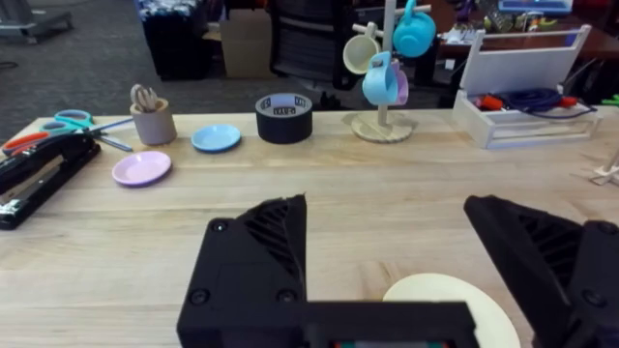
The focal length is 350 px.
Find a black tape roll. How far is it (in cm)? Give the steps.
Position in the image: (284, 107)
Edges: (256, 118), (311, 118)
Size in the image = 311 - 256 = 55 px
Real size: about 8.9 cm
Depth = focal length * real size / size in the image = 350 * 8.9 / 55 = 56.6 cm
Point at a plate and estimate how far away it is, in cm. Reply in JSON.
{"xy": [142, 167], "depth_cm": 51.5}
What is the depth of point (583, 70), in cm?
236.0
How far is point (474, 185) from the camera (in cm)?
47.6
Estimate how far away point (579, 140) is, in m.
0.56
